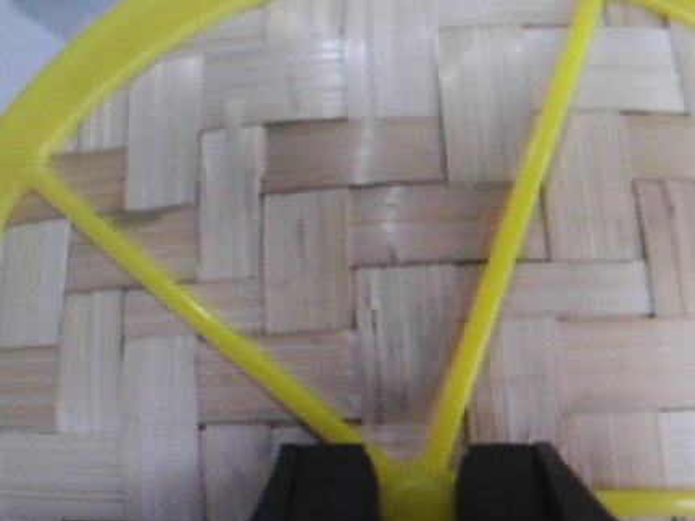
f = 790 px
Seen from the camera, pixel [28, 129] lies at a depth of 149mm.
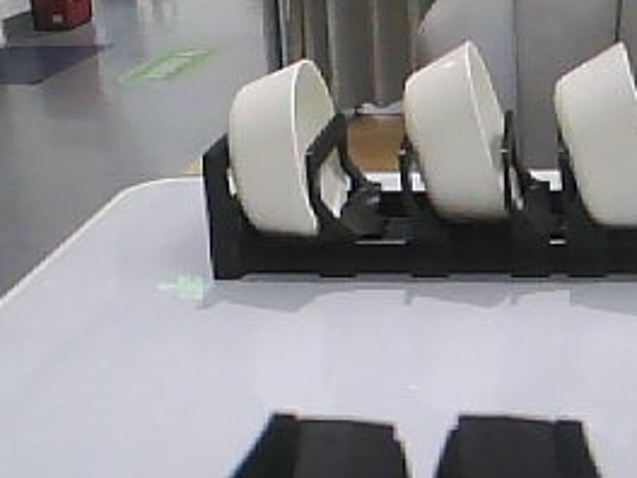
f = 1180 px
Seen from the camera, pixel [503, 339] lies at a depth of 629mm.
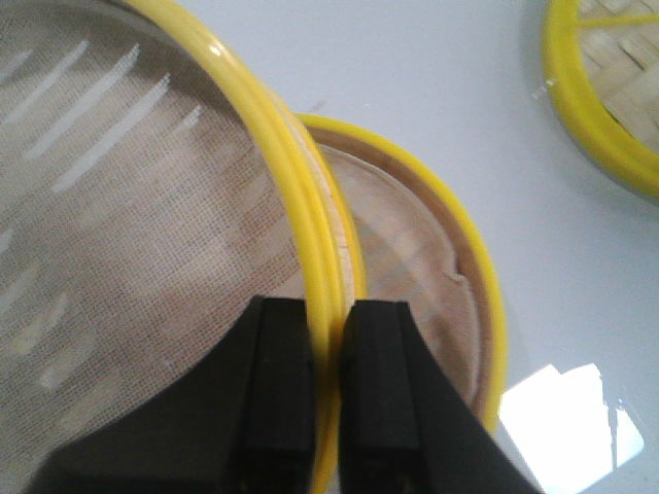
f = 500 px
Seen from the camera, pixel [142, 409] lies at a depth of 73mm.
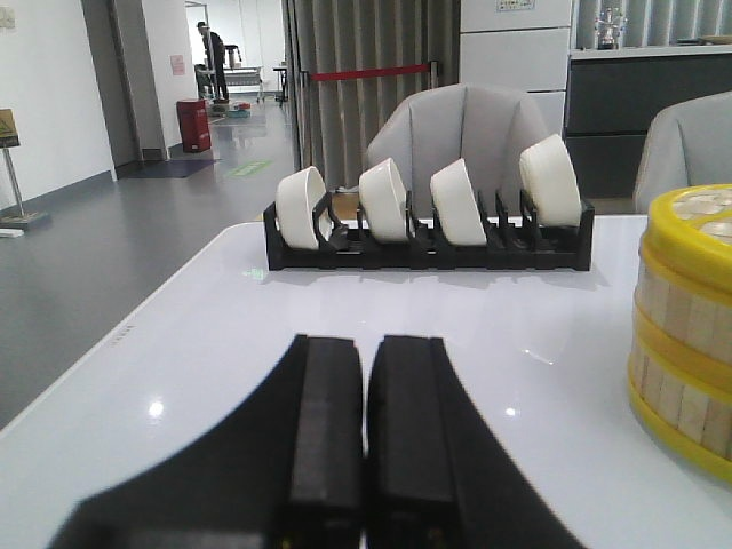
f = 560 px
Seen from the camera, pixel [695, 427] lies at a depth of 362mm.
